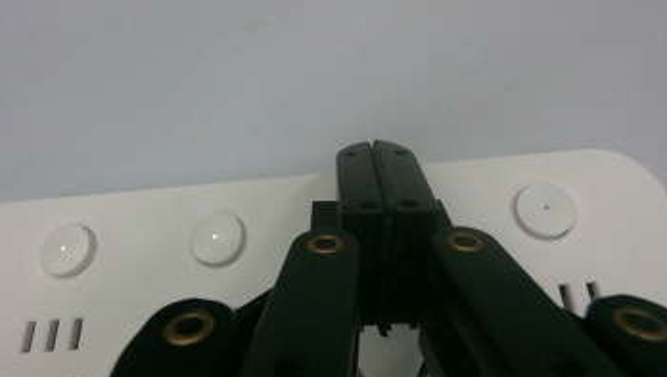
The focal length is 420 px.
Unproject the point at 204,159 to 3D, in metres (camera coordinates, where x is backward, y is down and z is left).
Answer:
(-0.160, -0.011, 0.049)

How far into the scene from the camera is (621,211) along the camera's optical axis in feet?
0.337

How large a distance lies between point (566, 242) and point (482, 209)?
2.2cm

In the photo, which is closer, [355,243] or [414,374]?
[355,243]

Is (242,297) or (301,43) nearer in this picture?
(242,297)

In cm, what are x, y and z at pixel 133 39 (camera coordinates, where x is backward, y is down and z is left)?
(-19.0, -6.7, 9.0)

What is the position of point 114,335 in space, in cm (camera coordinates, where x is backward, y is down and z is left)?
(-10.5, 3.7, 5.6)

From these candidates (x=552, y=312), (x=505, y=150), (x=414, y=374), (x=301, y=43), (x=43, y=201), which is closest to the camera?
(x=552, y=312)

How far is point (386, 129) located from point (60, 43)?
15.7cm

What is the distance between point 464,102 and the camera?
156 millimetres

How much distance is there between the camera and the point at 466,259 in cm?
6.5

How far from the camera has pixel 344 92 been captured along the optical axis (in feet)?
0.540

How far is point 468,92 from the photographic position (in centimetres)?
15.8

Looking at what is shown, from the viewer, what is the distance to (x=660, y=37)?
0.517 feet

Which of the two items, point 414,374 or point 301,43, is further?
point 301,43

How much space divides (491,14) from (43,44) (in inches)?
7.91

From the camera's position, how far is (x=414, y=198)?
3.13 inches

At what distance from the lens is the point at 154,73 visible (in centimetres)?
18.0

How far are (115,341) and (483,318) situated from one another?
0.093 meters

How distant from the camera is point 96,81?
18.3 centimetres

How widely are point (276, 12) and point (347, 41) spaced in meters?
0.037

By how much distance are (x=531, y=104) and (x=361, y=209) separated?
0.108 metres

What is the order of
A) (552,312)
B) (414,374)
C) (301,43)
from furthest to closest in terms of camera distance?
(301,43) → (414,374) → (552,312)
